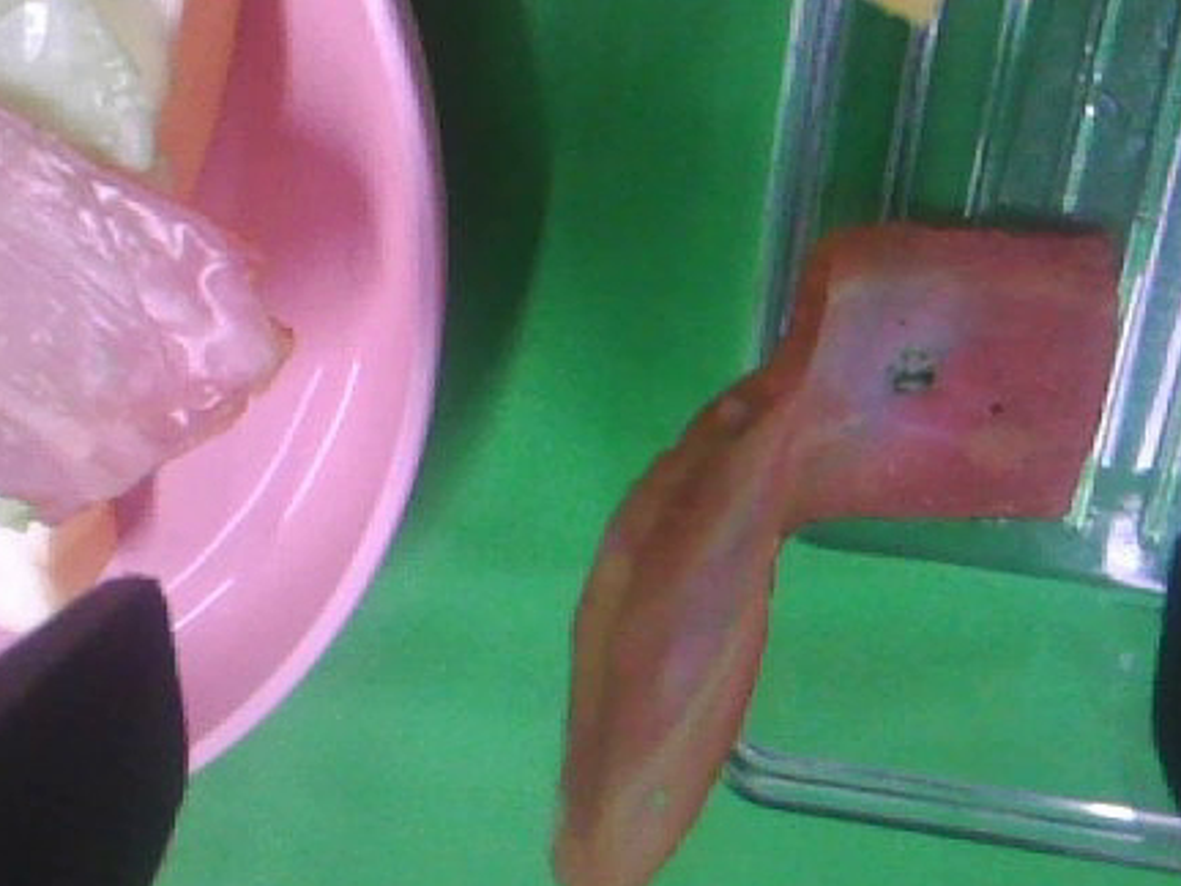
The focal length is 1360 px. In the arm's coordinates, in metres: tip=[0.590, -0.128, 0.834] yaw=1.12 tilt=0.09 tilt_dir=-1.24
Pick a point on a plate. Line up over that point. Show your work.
Plate: at (263, 531)
Where the gripper would land: (699, 706)
Gap right in the image ~ -0.064 m
Gap up in the image ~ -0.033 m, ignoring height (the point only appears above the landing spot because of the viewpoint)
Image right, in the arm's axes = (cos(yaw), sin(yaw)) = (cos(1.12), sin(1.12)) = (0.436, 0.900)
Image up, in the arm's axes = (-sin(yaw), cos(yaw)) = (-0.900, 0.436)
Move = gap right * image right + gap up * image up = -0.064 * (0.436, 0.900) + (-0.033) * (-0.900, 0.436) = (0.002, -0.072) m
New position = tip + move = (0.590, -0.128) + (0.002, -0.072) = (0.592, -0.200) m
Length of the move = sqrt(0.002**2 + (-0.072)**2) = 0.072 m
Lined up already (within 0.02 m)? 0.072 >= 0.02, so no
